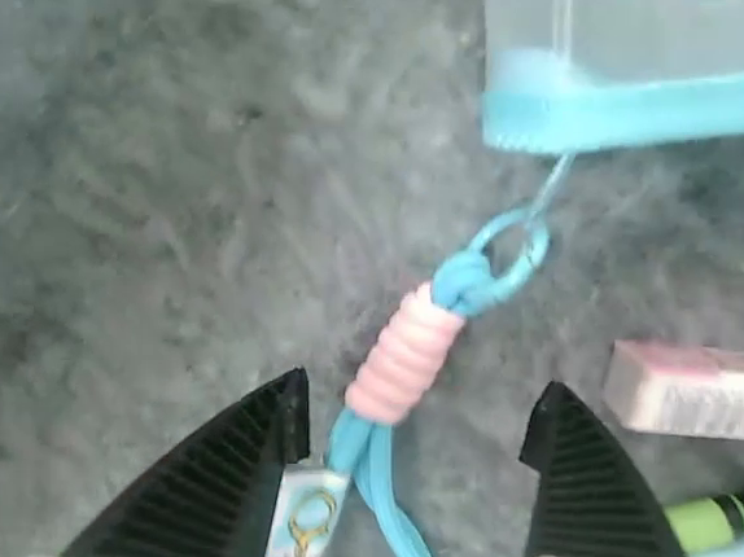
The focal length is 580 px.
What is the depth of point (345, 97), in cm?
12.4
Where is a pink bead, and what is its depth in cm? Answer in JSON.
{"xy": [406, 354], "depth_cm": 13.6}
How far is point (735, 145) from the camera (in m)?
0.13
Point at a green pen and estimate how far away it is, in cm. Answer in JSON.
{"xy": [714, 518], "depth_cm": 15.0}
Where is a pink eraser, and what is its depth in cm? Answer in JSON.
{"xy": [688, 390], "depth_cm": 13.3}
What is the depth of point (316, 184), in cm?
13.0
